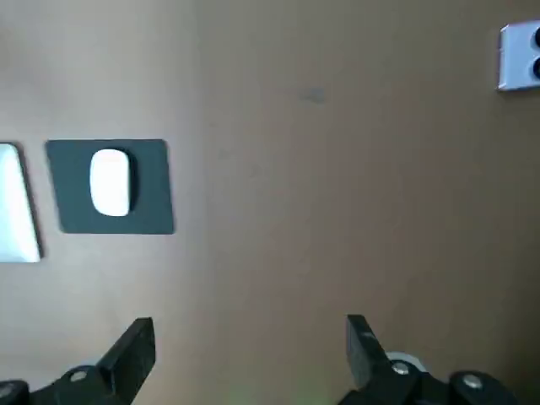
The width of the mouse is 6.8 centimetres.
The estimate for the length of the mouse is 11.1 centimetres.
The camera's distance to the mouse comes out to 53.1 centimetres.
